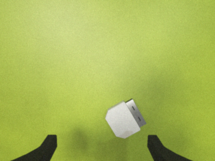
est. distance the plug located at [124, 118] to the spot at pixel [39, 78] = 86 mm
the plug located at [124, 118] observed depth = 148 mm
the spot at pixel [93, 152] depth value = 160 mm
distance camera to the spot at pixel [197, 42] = 145 mm
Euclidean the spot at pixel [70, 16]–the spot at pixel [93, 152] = 129 mm
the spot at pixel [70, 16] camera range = 140 mm
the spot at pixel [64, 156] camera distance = 160 mm
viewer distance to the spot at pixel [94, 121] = 155 mm
